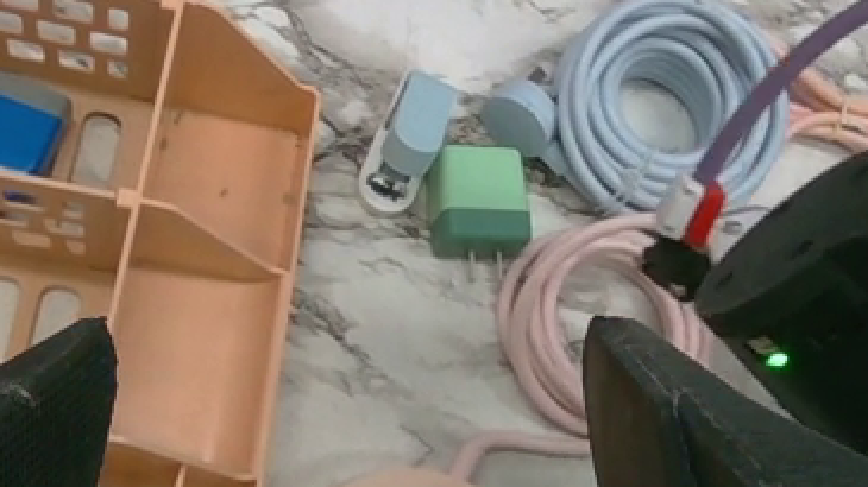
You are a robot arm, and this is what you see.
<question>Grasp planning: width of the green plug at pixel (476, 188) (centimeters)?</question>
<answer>4</answer>
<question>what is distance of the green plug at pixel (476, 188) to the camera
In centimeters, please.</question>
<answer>45</answer>
